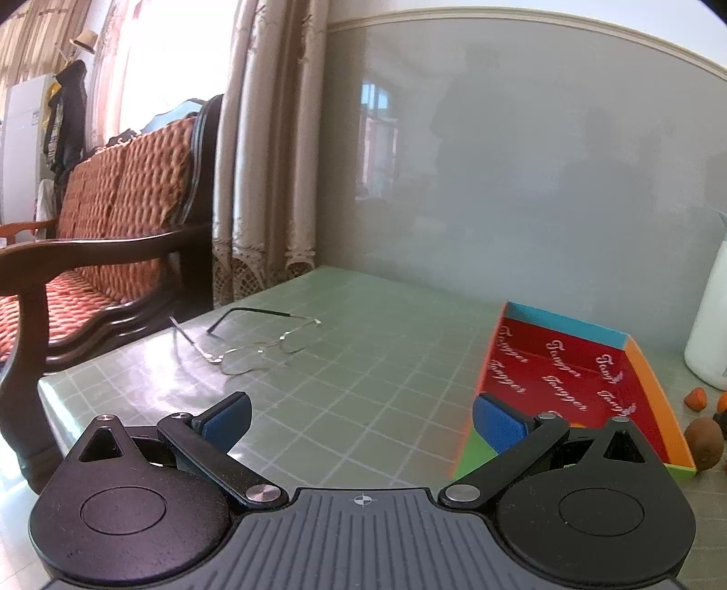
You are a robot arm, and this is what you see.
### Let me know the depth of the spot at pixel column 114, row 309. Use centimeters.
57.6 centimeters.

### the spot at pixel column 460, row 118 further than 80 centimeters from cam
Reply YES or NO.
NO.

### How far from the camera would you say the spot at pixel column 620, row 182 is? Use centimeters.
39.7 centimeters.

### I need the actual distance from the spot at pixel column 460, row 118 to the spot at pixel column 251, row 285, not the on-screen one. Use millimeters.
493 millimeters.

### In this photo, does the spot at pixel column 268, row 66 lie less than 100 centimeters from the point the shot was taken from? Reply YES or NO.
YES.

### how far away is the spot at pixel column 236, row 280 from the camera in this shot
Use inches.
24.7 inches.

